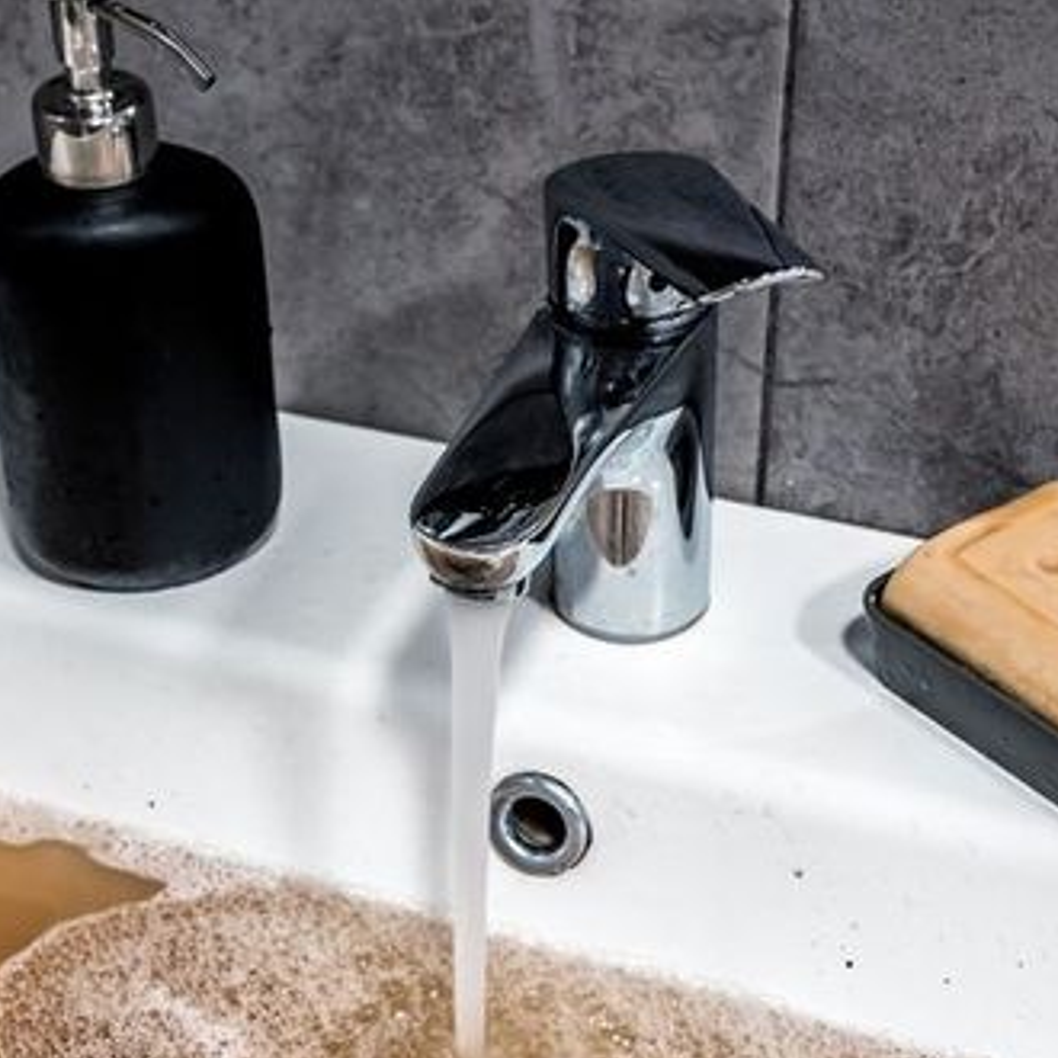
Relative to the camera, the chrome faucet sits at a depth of 0.81 metres.
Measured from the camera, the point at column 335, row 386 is 0.98 metres away.
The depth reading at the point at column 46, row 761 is 0.96 metres.
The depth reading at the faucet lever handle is 0.77 metres.
